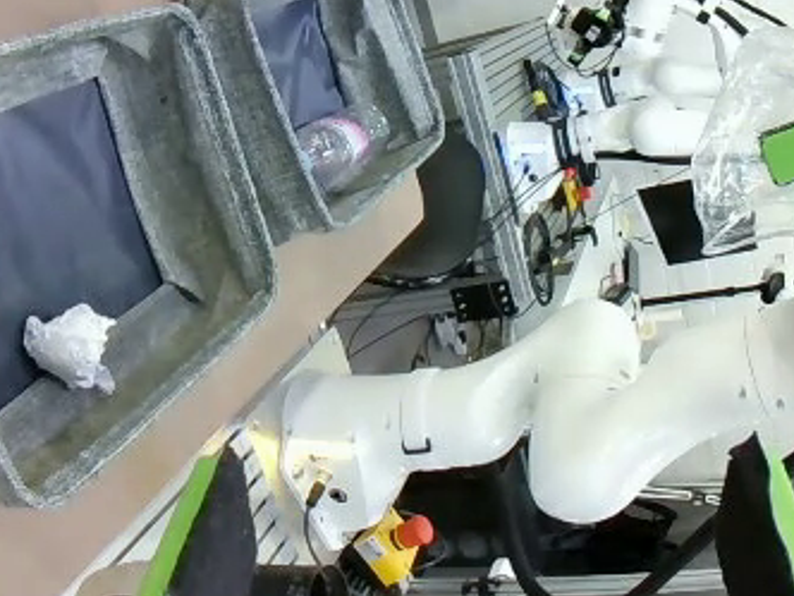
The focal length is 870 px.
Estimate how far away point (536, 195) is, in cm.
207.6
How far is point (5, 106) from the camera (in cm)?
48.1
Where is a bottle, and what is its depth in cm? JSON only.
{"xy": [340, 144], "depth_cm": 79.2}
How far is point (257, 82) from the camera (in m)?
0.652
